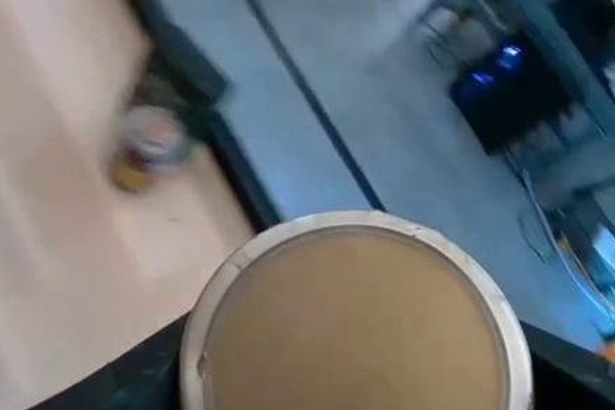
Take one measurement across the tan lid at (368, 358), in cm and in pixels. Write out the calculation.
Real size ≈ 5.9 cm
Endpoints: (179, 358), (529, 358)
Apparent size = 529 - 179 = 350 px
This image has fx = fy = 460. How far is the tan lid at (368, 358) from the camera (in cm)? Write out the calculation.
Distance = focal length × real size / apparent size = 460 × 5.9 / 350 = 7.8 cm
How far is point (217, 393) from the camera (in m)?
0.07
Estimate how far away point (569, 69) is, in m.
2.27
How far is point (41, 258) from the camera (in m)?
0.28
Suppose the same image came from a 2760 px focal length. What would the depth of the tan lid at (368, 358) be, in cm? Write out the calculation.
Distance = focal length × real size / apparent size = 2760 × 5.9 / 350 = 46.5 cm
